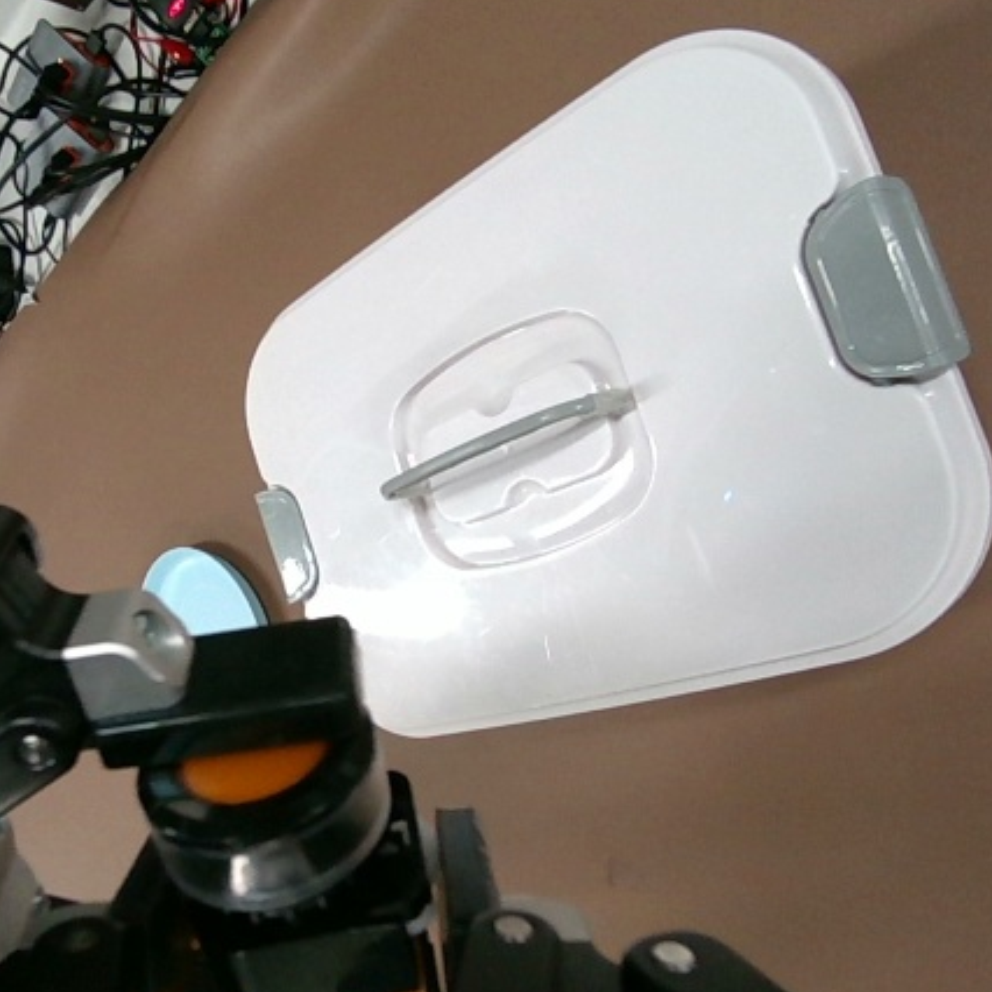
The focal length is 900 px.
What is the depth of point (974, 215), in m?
0.400
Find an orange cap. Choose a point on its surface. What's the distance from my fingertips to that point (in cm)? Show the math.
Where the fingertips would meet: at (316, 855), depth ≈ 16.4 cm
Orange cap: at (243, 774), depth ≈ 12.7 cm
Ahead = object depth - fingertip depth = 12.7 - 16.4 = -3.7 cm
Right of the fingertips ≈ -0.8 cm
Down from the fingertips ≈ -2.5 cm
Total distance = √(ahead² + right² + down²) = √((-3.7)² + (-0.8)² + (-2.5)²) = 4.5 cm
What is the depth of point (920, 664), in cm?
43.9
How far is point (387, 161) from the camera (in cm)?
60.9
